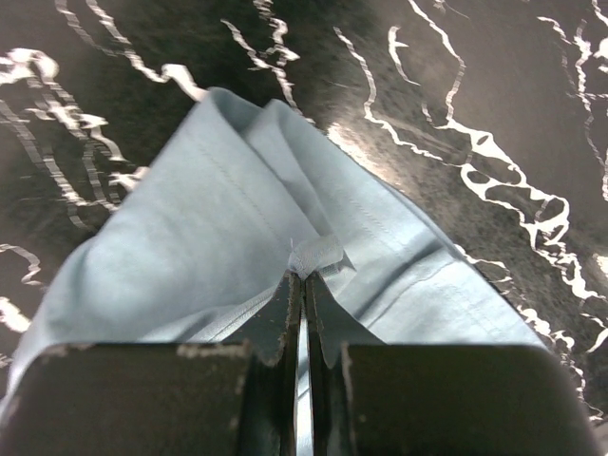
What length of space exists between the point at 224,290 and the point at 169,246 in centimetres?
3.8

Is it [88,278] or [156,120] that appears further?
[88,278]

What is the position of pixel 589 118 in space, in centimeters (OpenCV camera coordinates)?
(14.2, -5.7, 18.6)

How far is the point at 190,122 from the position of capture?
0.173m

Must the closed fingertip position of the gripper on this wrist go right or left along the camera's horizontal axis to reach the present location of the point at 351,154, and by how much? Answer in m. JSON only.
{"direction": "right", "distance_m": 0.024}

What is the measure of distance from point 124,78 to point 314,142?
0.092 metres

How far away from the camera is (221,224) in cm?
19.4

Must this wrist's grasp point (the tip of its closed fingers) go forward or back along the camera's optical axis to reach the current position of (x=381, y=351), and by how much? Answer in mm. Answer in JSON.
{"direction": "back", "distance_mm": 116}

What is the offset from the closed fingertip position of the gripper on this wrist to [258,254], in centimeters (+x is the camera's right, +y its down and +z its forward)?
(-2.4, -0.8, 5.0)

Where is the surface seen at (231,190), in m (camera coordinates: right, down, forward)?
(-0.038, -0.021, 0.186)

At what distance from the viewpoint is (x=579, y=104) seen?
0.183m

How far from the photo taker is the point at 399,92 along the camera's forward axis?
176 millimetres

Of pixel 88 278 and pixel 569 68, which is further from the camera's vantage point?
pixel 88 278

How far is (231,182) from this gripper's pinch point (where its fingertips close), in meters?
0.067

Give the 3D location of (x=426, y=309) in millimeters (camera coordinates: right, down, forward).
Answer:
(70, 45, 219)

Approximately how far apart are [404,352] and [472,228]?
0.638 feet

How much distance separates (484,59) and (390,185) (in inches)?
2.85

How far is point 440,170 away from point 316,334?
0.458 feet

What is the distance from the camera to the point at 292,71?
17.0cm

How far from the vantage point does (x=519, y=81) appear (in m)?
0.176

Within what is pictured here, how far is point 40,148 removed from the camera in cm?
17.9

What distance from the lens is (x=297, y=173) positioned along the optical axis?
18.5cm

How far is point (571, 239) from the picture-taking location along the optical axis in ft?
0.707

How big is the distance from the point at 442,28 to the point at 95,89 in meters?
0.160
